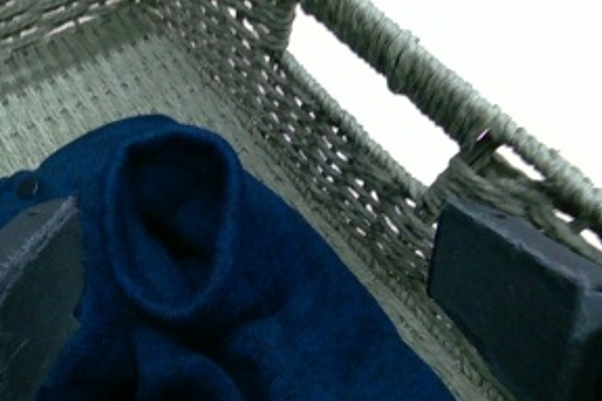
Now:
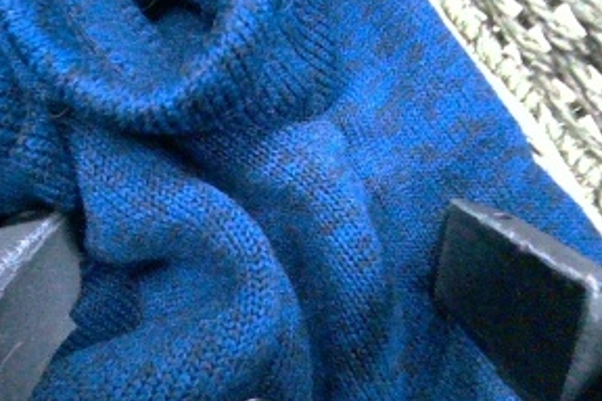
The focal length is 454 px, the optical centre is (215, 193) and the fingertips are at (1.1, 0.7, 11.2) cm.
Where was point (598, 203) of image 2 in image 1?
[463, 369]
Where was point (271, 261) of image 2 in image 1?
[237, 395]
